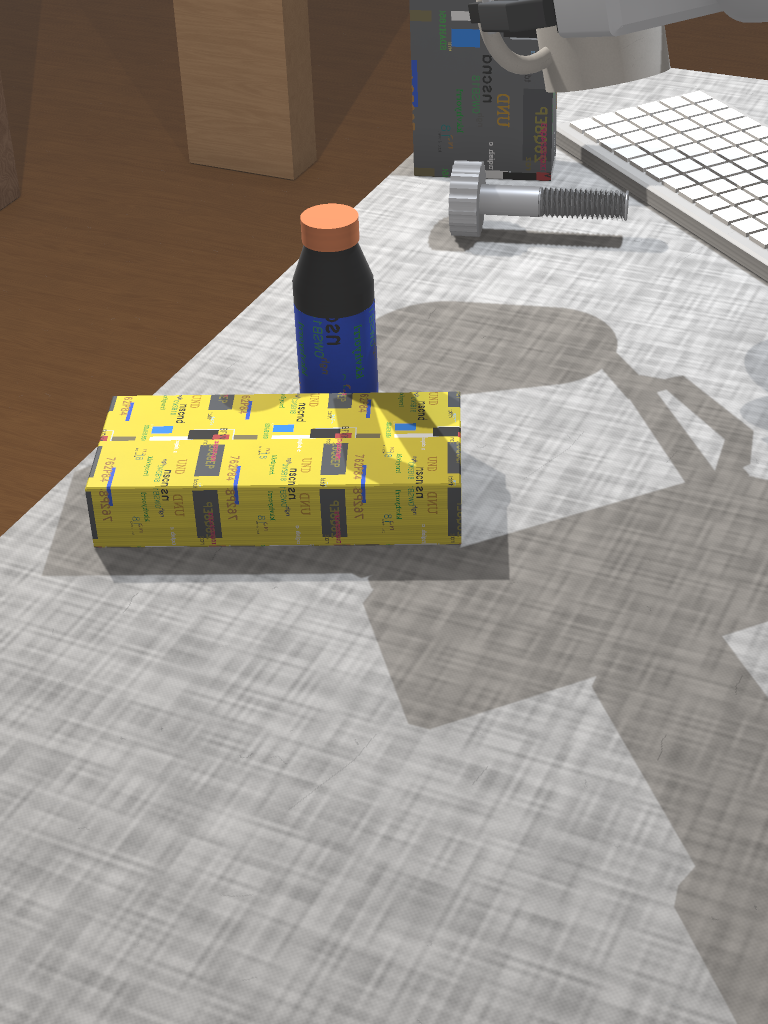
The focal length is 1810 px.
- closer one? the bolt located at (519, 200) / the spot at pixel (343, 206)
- the spot at pixel (343, 206)
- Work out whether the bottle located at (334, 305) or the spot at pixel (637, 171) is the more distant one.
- the spot at pixel (637, 171)
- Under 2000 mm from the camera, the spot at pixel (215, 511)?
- yes
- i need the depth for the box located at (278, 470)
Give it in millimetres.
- 883 mm
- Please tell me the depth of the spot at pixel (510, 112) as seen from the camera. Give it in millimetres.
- 1211 mm
